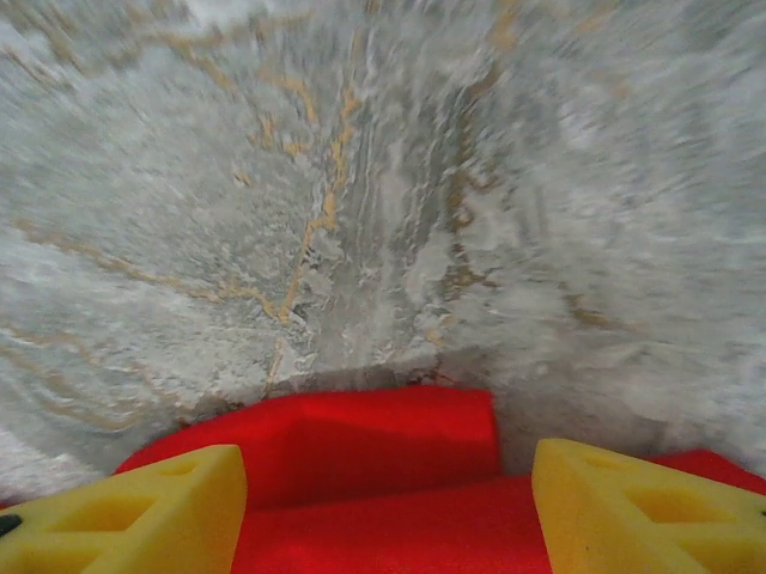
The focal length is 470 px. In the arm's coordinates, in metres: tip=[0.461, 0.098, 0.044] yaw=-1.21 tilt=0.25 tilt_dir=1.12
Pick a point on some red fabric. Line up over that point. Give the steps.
Red fabric: at (378, 447)
Going straight down, the gripper lands at: (401, 423)
Error right in the picture ≈ -0.006 m
Error up in the picture ≈ -0.007 m
Picture right, in the arm's axes = (cos(yaw), sin(yaw)) = (cos(-1.21), sin(-1.21)) = (0.353, -0.936)
Picture up, in the arm's axes = (-sin(yaw), cos(yaw)) = (0.936, 0.353)
Move = error right * picture right + error up * picture up = -0.006 * (0.353, -0.936) + (-0.007) * (0.936, 0.353) = (-0.009, 0.003) m
Target = tip + move = (0.461, 0.098) + (-0.009, 0.003) = (0.452, 0.101) m
Distance to move = sqrt((-0.009)^2 + 0.003^2) = 0.009 m
Lined up before the move (within 0.02 m)? 0.009 < 0.02, so yes
